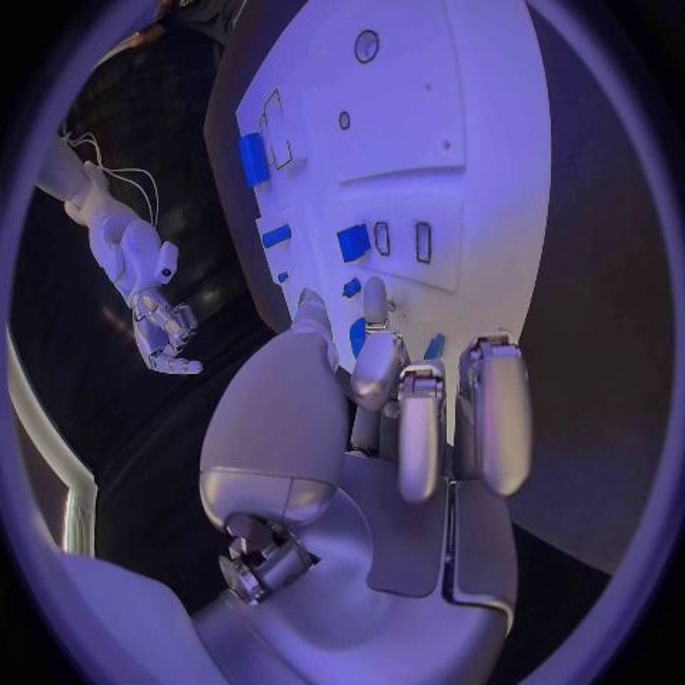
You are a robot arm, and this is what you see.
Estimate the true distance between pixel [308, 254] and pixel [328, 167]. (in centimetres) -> roughly 10.8 centimeters
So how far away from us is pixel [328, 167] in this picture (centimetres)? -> Its depth is about 15.9 centimeters.
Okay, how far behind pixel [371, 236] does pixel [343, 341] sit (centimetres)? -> 12.3 centimeters behind.
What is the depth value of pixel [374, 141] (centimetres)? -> 11.2 centimeters or so.
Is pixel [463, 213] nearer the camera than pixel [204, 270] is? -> Yes.
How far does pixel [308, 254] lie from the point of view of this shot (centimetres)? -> Roughly 25.4 centimeters.
